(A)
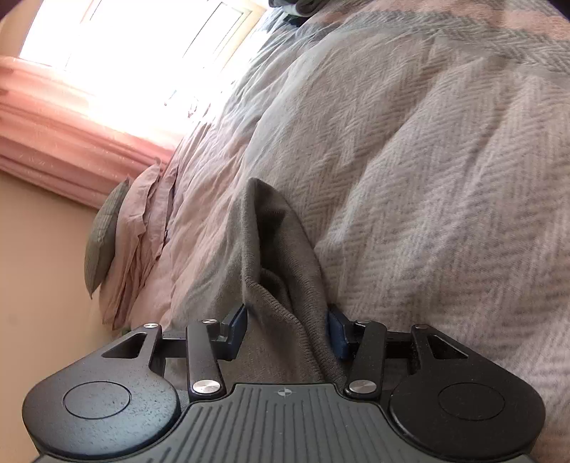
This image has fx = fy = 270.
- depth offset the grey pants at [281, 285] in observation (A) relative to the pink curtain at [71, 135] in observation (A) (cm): -120.9
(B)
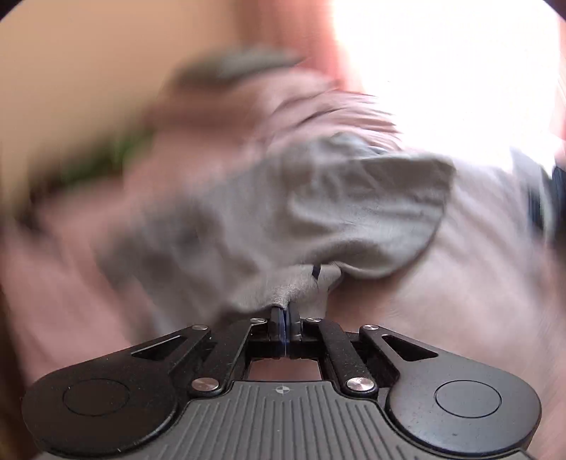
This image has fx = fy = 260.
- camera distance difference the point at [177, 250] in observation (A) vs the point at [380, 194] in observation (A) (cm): 43.2
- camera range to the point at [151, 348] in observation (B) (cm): 7.2
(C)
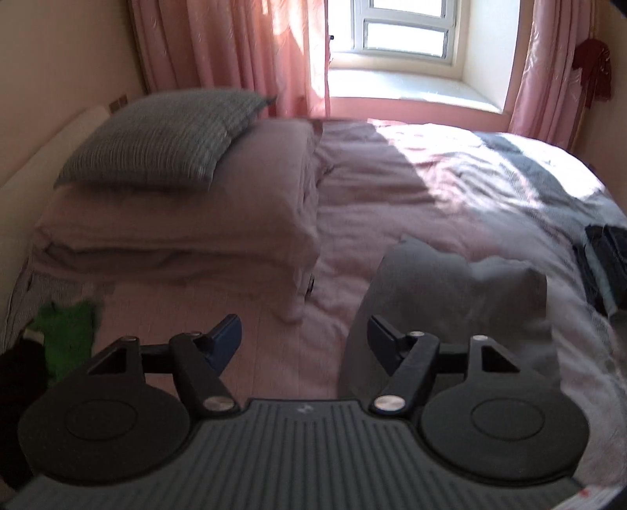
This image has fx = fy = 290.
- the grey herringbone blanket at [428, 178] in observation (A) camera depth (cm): 10.9
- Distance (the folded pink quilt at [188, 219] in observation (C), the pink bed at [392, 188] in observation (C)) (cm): 50.6
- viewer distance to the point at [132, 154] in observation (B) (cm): 68.2
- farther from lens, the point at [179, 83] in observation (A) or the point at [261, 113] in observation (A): point at [179, 83] in observation (A)
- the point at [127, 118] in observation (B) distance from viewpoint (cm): 101.5
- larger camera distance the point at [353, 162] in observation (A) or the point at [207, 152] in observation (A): point at [207, 152] in observation (A)
